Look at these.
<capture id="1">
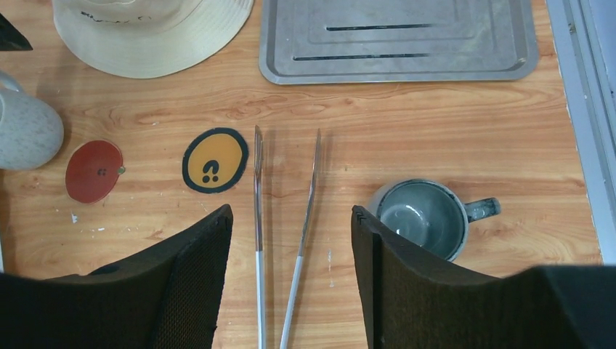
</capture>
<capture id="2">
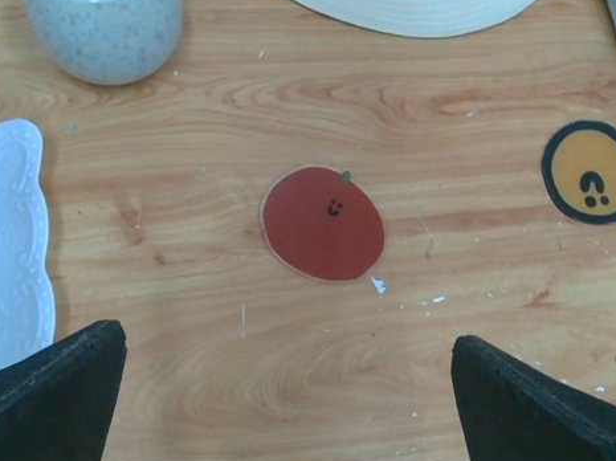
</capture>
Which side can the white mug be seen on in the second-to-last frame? left
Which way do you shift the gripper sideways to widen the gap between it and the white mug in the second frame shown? right
